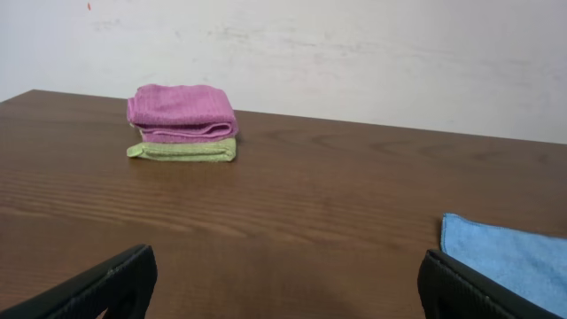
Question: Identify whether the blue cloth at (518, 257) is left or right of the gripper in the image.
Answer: right

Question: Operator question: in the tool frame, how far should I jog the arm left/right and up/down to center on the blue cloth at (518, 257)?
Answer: right 10.8 in, down 7.0 in

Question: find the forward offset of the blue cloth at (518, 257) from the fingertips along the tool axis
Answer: 7.1 in

